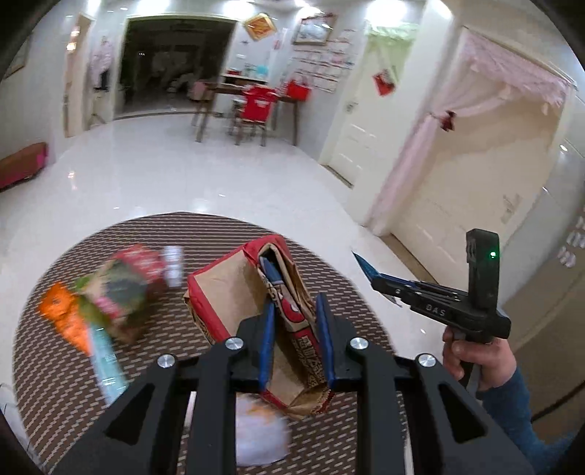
foreground pick, the point at column 364, row 186 vs the point at column 333, row 298 - The point at column 333, row 298
the point at column 319, row 117 camera distance - 9 ft
depth to the point at column 405, row 332 - 4 ft
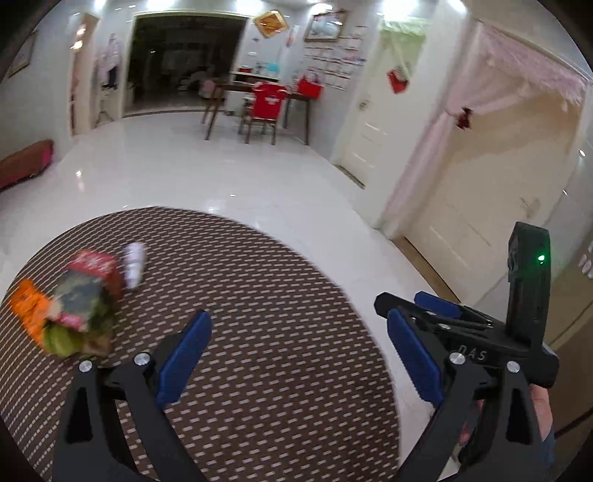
foreground pick, the point at column 284, row 349 vs the point at column 174, row 85 - The point at column 284, row 349
the point at column 362, row 161 camera distance - 8 ft
depth to the point at column 198, row 156 - 7 ft
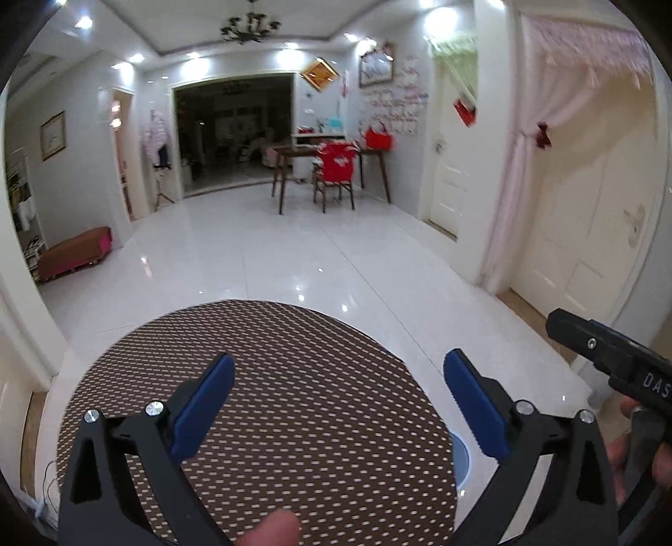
foreground pick, the point at column 453, row 282 vs the point at column 188, row 428 - The point at column 188, row 428
the point at column 303, row 193 camera distance - 12 ft
depth to the point at column 358, row 224 - 9 ft
